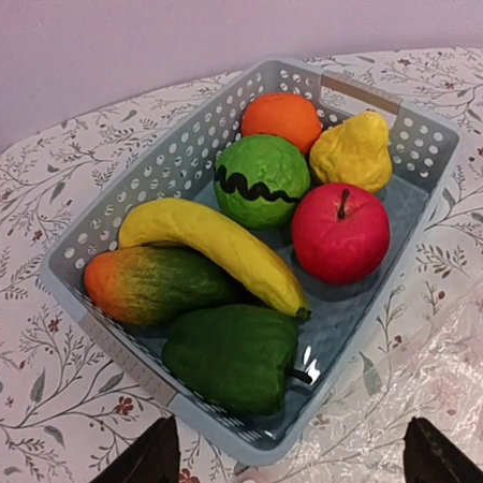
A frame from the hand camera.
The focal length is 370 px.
**Which way could the yellow banana seen at x=163, y=220 slide in the image and risk hitting the red apple seen at x=340, y=222, right or left?
Options: right | left**
right

**If the image were rotated a full 360 degrees, which side would the red apple seen at x=340, y=222 be on, right or left?
Options: right | left**
right

